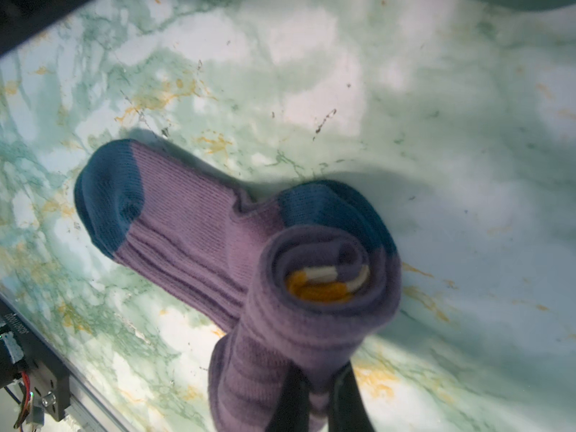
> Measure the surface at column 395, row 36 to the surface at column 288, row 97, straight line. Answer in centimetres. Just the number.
4.6
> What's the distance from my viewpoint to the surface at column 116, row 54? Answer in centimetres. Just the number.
15.7
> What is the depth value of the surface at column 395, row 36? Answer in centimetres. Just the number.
8.2
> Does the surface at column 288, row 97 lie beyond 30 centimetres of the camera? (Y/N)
N
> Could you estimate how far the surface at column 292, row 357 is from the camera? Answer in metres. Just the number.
0.075
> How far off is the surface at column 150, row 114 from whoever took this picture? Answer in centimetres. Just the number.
15.2
